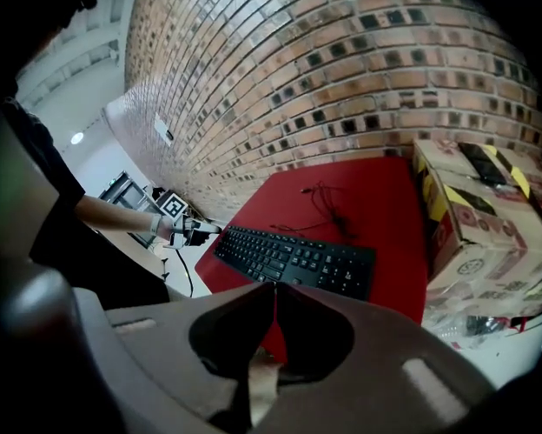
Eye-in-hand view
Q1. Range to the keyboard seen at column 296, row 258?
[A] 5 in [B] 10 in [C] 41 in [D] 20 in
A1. [B] 10 in

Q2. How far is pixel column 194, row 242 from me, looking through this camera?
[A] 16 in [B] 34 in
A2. [A] 16 in

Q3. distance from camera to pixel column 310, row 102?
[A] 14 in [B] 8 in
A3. [A] 14 in

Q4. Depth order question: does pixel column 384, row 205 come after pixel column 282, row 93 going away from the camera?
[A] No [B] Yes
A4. [A] No

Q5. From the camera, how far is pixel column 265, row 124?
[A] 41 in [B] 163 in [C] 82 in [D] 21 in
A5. [D] 21 in

